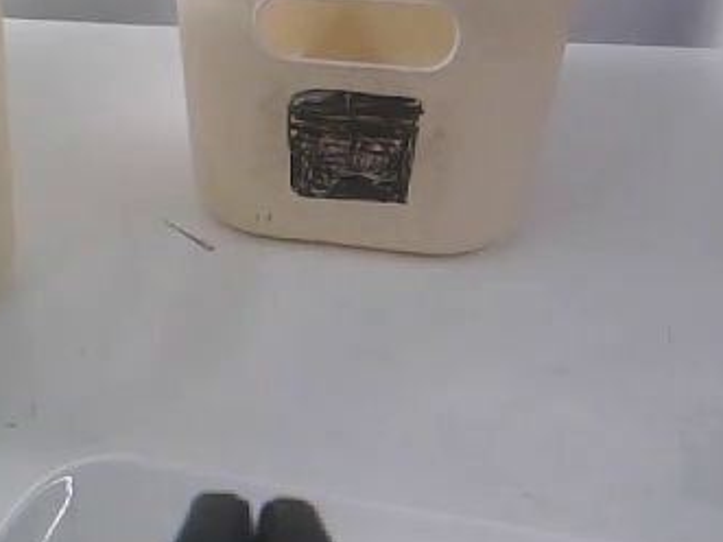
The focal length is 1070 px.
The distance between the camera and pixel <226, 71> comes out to 45.8 cm.
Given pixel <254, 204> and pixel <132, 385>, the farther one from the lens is pixel <254, 204>.
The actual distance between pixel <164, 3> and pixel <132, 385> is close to 45.0 cm.
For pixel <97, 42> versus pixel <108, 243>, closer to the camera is pixel <108, 243>.
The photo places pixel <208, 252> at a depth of 50.5 cm.
